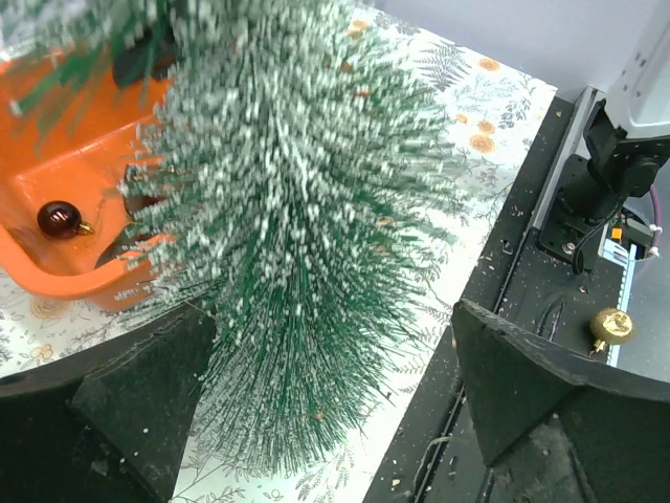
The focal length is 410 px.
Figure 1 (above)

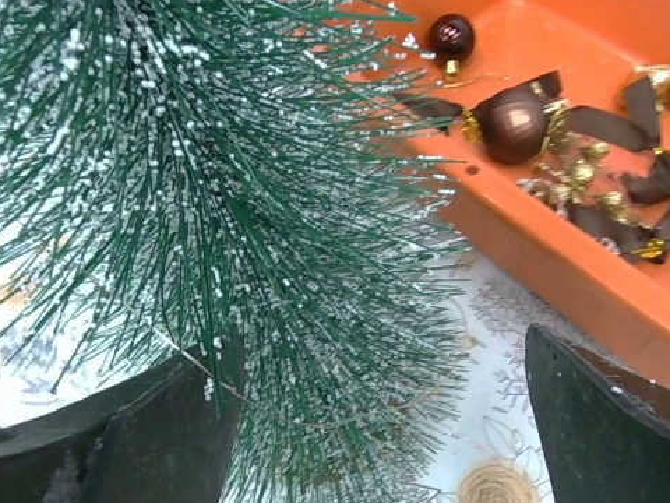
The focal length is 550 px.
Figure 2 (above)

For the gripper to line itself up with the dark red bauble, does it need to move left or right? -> right
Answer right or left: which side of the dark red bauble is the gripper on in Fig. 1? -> right
